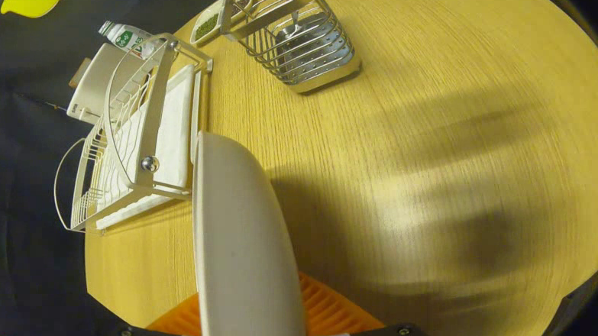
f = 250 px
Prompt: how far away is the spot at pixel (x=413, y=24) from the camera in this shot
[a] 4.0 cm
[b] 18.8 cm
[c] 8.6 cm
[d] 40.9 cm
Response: b

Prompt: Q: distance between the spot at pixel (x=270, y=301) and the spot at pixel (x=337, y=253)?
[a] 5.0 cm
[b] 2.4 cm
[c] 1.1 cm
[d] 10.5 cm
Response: d

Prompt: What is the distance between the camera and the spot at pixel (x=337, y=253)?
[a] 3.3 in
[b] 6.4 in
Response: b

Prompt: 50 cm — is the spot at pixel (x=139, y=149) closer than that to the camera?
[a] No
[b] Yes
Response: b

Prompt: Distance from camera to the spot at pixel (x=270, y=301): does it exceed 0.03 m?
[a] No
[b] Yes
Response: b

